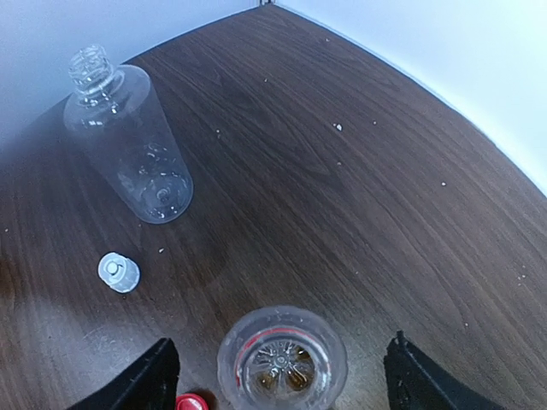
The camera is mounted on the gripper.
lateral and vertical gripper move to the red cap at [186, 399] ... 7.3 cm left / 12.8 cm down
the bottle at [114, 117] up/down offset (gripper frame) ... 7.3 cm up
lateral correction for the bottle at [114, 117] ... 10.5 cm left
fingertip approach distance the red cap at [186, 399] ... 4.5 cm
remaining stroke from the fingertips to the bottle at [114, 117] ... 10.3 cm
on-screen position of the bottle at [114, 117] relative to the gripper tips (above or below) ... above
